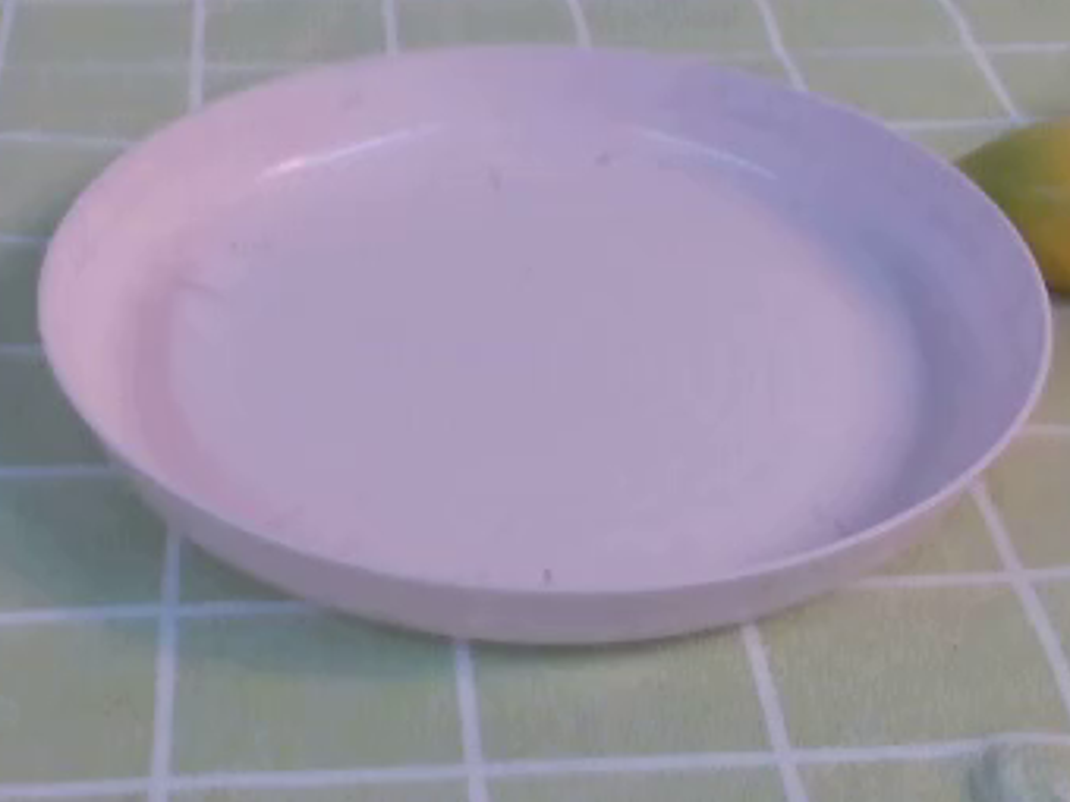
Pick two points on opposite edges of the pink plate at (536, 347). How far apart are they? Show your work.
True span ≈ 19.0 cm
Opposite edges: (42, 345), (1049, 345)
Span in pixels = 1049 - 42 = 1007 px
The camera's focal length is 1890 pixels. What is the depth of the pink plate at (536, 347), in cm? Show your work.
Distance from the camera = focal length · true span / span in pixels = 1890 · 19.0 / 1007 = 35.7 cm
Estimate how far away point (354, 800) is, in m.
0.301
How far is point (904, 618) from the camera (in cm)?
33.4
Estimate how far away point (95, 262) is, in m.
0.393
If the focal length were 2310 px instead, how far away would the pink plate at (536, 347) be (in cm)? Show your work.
Distance from the camera = focal length · true span / span in pixels = 2310 · 19.0 / 1007 = 43.6 cm
